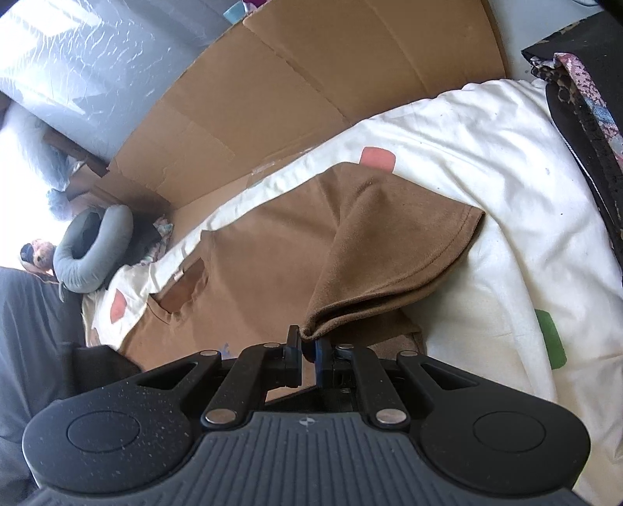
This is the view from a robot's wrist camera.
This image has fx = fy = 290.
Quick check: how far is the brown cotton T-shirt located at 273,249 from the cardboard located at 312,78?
21.6 cm
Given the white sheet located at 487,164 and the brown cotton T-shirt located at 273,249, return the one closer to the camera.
The white sheet
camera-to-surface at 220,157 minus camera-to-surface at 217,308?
10.7 cm
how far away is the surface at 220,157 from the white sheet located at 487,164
42.4 cm
